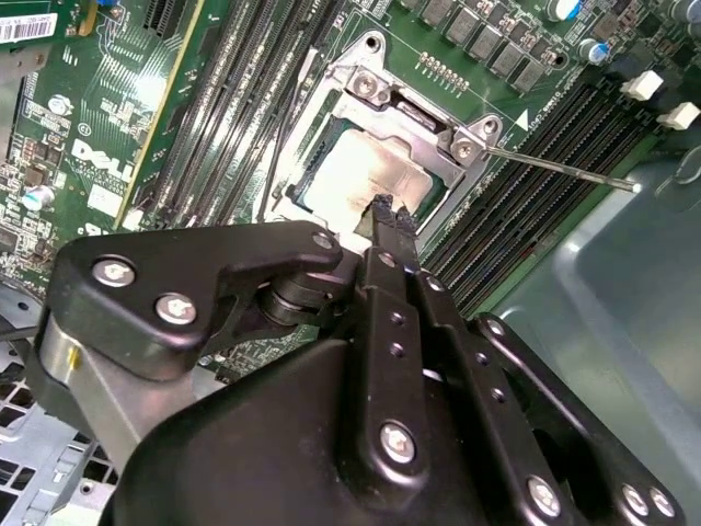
- From the camera's point of view, is the silvery cpu cover at (422, 110) more than 400mm away?
A: Yes B: No
- B: No
- Looking at this photo, is the point at (107, 75) or the thin metal locking lever at (559, 169) farther from where the picture was taken?
A: the point at (107, 75) B: the thin metal locking lever at (559, 169)
- A: the point at (107, 75)
- Could you work out the distance between the point at (72, 467) and the silvery cpu cover at (422, 110)?
A: 404mm B: 157mm C: 252mm D: 649mm
- C: 252mm
- Given the point at (217, 55) and the point at (72, 467), return the one farther from the camera.
A: the point at (217, 55) B: the point at (72, 467)
- B: the point at (72, 467)
- Looking at this photo, what's the depth of the point at (578, 353)?
A: 166mm B: 47mm C: 89mm
- A: 166mm
